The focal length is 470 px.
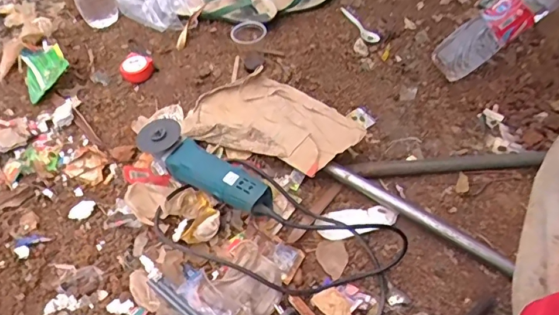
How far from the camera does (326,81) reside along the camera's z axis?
3.265 ft

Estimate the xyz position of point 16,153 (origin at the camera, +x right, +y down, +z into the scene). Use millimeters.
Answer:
(-481, -6, 854)

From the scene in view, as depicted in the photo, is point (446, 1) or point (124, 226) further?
point (446, 1)

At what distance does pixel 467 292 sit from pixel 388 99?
42.5 centimetres

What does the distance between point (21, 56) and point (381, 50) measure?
0.778 m

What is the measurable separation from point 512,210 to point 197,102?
23.86 inches

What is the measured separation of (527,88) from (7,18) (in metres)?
1.182

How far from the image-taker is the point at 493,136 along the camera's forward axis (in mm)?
884

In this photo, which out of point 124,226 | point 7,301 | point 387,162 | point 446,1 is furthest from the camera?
point 446,1

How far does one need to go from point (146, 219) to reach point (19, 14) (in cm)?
70.7

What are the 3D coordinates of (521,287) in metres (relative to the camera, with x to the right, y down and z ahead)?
(0.208, 0.112, 0.399)

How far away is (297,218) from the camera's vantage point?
0.754 metres

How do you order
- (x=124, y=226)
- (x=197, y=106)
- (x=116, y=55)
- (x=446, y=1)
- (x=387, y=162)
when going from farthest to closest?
(x=446, y=1) → (x=116, y=55) → (x=197, y=106) → (x=387, y=162) → (x=124, y=226)

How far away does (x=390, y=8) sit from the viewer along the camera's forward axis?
1.136 m

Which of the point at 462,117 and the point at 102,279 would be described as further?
the point at 462,117

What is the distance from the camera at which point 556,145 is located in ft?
1.186

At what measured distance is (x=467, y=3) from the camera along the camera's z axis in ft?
3.791

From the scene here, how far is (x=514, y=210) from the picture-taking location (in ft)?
2.497

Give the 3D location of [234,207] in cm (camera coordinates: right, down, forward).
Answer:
(-7.1, 7.8, 73.5)

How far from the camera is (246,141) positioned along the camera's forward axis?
833 mm

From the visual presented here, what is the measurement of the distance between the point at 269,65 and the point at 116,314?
58.5 centimetres

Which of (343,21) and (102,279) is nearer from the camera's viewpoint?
(102,279)

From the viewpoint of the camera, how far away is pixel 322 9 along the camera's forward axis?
44.79 inches
